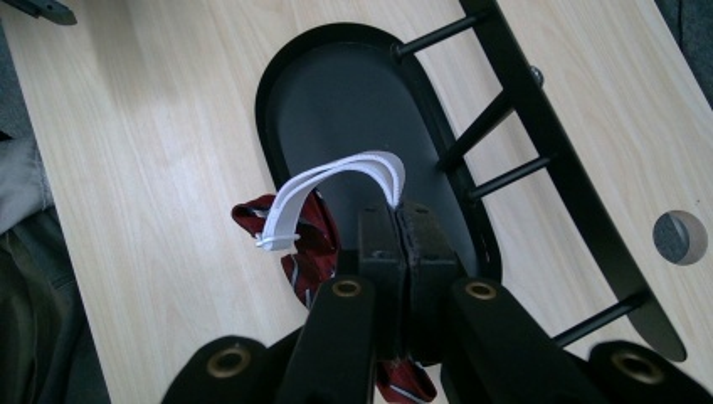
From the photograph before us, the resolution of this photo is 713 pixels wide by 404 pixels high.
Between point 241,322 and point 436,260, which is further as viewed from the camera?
point 241,322

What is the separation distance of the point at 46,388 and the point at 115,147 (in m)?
0.26

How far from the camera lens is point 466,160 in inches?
13.16

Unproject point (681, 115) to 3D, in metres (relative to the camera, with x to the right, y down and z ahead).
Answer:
(0.307, -0.081, 0.341)

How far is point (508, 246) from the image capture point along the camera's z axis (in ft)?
1.07

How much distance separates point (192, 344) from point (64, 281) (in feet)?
0.67

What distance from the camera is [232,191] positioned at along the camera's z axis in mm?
332

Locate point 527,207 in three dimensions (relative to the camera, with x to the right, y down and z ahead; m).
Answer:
(0.155, 0.006, 0.330)

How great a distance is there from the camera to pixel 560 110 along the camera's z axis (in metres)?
0.34

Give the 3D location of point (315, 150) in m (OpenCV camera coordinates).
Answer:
(-0.037, -0.046, 0.333)

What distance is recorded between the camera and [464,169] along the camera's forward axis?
30.7 cm

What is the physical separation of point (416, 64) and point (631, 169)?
0.725 ft

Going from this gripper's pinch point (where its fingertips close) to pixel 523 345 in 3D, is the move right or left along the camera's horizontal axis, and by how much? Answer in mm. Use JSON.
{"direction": "right", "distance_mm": 17}

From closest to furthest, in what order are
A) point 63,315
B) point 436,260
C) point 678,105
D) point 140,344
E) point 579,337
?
point 436,260 < point 579,337 < point 140,344 < point 678,105 < point 63,315

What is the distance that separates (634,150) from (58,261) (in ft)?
1.98

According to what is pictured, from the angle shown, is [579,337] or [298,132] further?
[298,132]

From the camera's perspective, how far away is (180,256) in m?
0.32

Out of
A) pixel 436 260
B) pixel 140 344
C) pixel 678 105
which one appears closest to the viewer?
pixel 436 260

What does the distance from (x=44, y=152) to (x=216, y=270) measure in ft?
0.65

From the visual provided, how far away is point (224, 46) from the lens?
35.2 cm

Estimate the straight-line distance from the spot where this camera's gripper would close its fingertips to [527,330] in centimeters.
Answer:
5.9

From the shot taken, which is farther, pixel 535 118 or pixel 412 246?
pixel 535 118

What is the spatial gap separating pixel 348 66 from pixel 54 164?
28.8cm

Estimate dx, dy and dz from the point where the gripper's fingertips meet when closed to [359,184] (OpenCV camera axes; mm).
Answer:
(-6, -22, 216)

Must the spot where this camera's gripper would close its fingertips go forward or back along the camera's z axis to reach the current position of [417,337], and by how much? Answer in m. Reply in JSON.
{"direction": "back", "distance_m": 0.034}

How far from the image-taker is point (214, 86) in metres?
0.35

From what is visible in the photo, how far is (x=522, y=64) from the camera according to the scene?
0.14 metres
